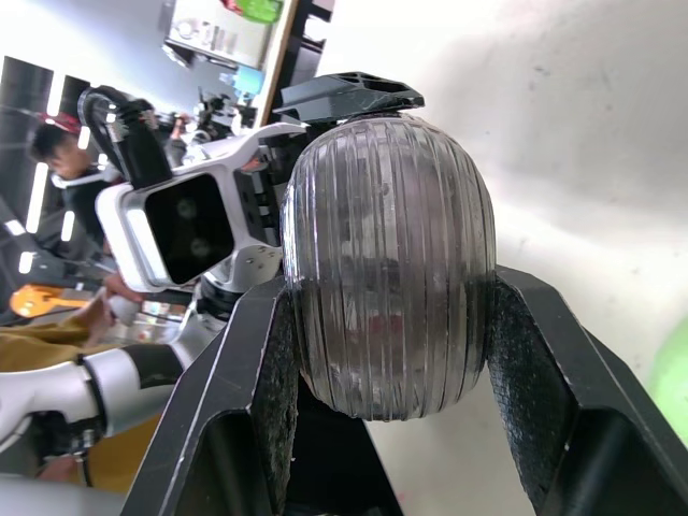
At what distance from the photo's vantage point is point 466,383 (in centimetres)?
8.7

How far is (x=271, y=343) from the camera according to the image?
0.071 meters

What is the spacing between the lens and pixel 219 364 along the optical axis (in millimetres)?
65

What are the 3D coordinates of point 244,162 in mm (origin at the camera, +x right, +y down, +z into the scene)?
(-47, -44, 196)

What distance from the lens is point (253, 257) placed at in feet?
1.041

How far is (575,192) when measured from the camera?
18.0 cm

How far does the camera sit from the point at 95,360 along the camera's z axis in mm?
344

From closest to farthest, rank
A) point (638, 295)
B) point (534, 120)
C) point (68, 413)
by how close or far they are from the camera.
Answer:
point (638, 295), point (534, 120), point (68, 413)

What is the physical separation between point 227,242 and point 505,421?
14.7 cm

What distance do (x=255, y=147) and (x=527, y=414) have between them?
0.167m

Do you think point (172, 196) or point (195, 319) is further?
point (195, 319)

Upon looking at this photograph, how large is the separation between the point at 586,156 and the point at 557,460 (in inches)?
6.14

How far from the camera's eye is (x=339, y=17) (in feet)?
2.125

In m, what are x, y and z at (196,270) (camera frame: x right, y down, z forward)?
(-0.065, 0.006, 0.183)

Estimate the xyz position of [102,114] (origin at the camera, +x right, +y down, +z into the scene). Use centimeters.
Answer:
(-10.1, -6.0, 17.3)

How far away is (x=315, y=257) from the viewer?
8.3 centimetres

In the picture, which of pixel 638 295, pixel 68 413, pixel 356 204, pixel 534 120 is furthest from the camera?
pixel 68 413

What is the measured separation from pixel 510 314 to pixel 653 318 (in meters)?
0.097

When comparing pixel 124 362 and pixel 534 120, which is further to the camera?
pixel 124 362

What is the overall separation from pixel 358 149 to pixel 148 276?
0.128 metres

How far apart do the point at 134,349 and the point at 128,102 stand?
0.863 feet

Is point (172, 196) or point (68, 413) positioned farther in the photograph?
point (68, 413)

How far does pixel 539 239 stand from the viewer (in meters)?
0.193
